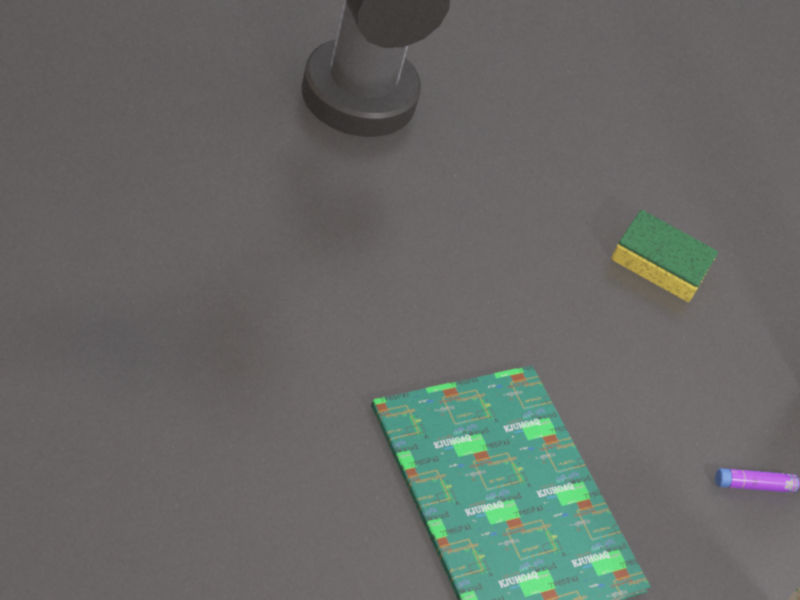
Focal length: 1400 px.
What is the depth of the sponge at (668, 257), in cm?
141.6
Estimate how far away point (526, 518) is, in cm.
121.9
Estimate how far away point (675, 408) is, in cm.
134.5
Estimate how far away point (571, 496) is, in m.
1.244
